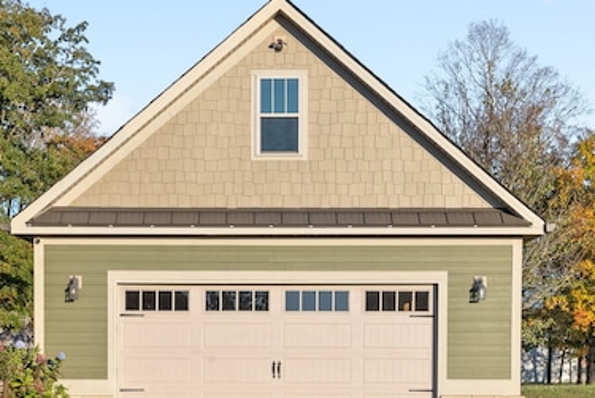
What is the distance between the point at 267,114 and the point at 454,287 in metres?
4.25

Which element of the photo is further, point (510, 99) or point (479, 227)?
point (510, 99)

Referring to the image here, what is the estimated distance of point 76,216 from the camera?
15.1 metres

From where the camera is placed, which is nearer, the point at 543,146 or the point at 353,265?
the point at 353,265

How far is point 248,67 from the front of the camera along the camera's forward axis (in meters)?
15.9

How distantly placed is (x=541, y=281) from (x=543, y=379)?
21755mm

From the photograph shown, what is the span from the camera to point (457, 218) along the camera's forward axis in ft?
50.1

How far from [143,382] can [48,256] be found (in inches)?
102

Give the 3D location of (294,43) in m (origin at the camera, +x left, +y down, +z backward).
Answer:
(0.06, -2.64, -15.97)

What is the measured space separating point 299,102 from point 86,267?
450 cm

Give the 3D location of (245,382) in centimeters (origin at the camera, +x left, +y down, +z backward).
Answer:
(86, 301, -1508)

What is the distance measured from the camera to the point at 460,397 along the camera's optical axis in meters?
15.1

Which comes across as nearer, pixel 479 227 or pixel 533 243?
pixel 479 227

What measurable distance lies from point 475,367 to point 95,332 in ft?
20.3

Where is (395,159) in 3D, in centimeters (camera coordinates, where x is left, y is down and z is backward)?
(-165, -66, -1575)

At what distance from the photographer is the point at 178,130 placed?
15642 millimetres

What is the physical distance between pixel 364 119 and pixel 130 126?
3910 mm

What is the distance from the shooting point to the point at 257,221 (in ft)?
49.8

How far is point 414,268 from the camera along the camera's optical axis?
1524cm

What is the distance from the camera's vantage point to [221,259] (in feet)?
49.8

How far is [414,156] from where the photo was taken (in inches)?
621
